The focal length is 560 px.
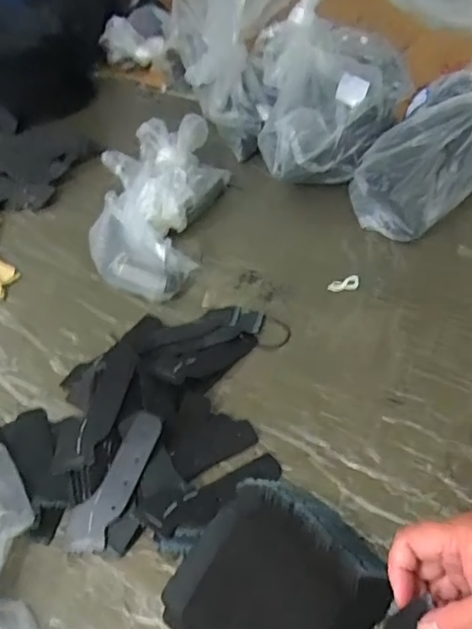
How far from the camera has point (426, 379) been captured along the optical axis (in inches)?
19.91

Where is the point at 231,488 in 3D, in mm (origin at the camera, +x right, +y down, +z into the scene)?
(-3, 143, 444)

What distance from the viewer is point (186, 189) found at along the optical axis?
0.68 m

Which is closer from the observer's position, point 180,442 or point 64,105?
point 180,442

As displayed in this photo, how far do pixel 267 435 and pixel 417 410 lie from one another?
0.14 m

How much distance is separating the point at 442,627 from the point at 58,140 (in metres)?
0.83

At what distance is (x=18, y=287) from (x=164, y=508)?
14.60 inches

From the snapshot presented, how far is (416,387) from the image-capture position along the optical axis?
0.50 m

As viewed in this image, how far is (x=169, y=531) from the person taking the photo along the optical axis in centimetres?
42.5

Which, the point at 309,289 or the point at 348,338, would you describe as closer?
the point at 348,338

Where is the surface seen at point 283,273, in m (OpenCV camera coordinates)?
(0.059, -0.049, 0.682)

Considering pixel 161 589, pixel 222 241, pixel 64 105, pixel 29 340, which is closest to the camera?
pixel 161 589

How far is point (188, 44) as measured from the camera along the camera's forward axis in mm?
732

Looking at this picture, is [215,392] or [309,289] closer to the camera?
[215,392]

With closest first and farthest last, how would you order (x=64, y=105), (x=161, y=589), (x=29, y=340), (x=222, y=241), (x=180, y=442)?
(x=161, y=589)
(x=180, y=442)
(x=29, y=340)
(x=222, y=241)
(x=64, y=105)

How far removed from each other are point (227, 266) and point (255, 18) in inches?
12.97

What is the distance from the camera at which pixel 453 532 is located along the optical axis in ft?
1.03

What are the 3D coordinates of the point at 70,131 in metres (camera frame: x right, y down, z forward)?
(-0.257, -0.284, 0.928)

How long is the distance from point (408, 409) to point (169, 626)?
26.5 cm

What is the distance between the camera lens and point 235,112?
806 millimetres

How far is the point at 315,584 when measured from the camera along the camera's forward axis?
35.9 centimetres

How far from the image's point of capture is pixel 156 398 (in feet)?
1.66

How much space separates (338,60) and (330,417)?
0.44 meters
